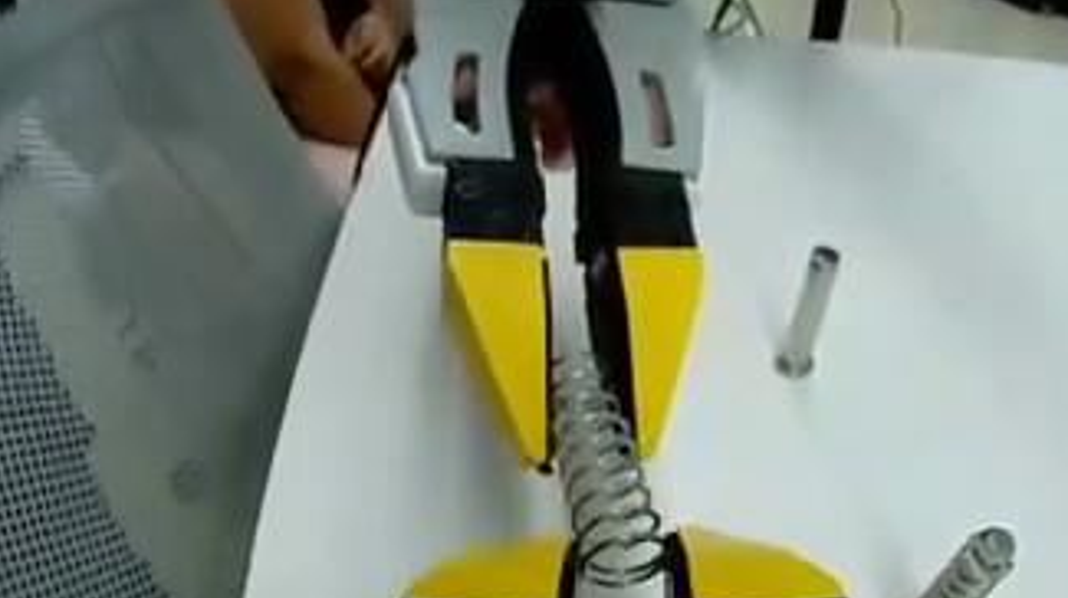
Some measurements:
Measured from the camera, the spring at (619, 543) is twelve centimetres away.
